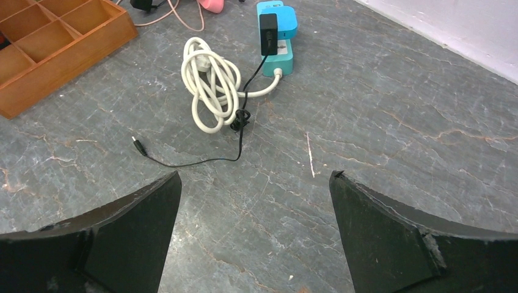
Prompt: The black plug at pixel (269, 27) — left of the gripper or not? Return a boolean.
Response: false

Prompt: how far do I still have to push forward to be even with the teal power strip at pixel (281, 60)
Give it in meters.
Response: The teal power strip at pixel (281, 60) is 0.277 meters ahead.

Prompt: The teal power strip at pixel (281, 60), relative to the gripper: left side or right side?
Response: From what I can see, right.

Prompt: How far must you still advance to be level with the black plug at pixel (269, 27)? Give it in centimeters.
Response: I'd say 28.4 centimeters.

